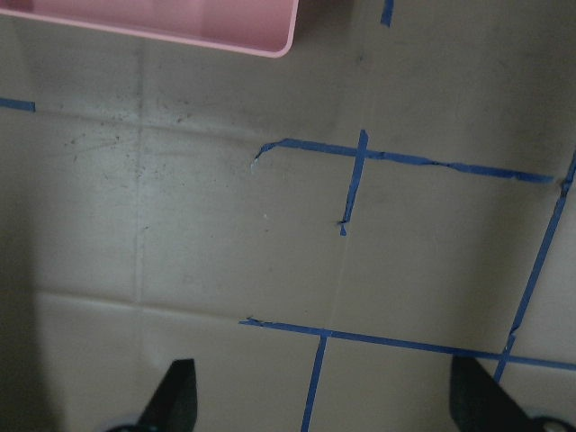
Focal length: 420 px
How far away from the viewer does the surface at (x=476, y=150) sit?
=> 46.7 cm
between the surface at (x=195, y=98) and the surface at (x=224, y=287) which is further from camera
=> the surface at (x=224, y=287)
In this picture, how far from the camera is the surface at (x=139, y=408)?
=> 60.1 cm
